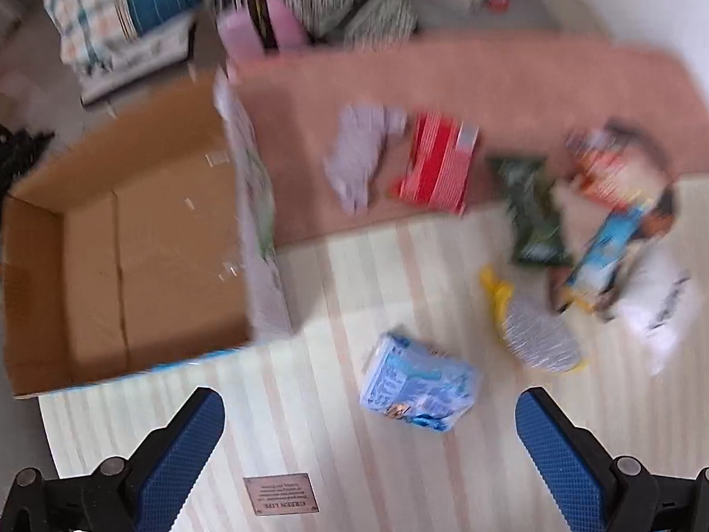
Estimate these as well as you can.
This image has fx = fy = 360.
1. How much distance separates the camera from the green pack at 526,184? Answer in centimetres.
~28.9 cm.
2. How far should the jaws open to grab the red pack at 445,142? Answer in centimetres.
~5.3 cm.
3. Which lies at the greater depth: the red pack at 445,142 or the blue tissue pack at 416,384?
The red pack.
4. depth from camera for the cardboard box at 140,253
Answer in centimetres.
~30.1 cm.
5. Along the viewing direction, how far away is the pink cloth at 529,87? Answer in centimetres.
~31.3 cm.
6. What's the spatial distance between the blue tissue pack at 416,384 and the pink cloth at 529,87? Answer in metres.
~0.322 m.
